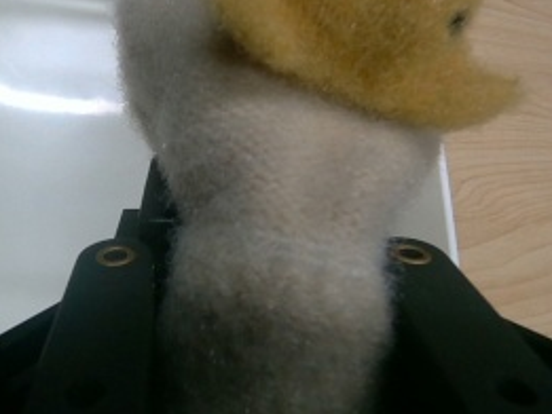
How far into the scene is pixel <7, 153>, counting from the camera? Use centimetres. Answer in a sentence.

In this image, the depth of pixel <7, 153> is roughly 20 centimetres.

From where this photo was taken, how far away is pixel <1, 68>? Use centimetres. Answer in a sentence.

The z-distance from the camera to pixel <1, 68> is 21 centimetres.

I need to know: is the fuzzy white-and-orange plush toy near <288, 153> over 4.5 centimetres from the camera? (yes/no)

yes

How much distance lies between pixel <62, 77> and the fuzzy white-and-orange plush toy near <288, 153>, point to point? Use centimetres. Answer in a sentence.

Between pixel <62, 77> and the fuzzy white-and-orange plush toy near <288, 153>, the distance is 20 centimetres.

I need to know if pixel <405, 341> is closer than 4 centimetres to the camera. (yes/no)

no

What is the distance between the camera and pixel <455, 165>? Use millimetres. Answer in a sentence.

The distance between the lens and pixel <455, 165> is 304 millimetres.

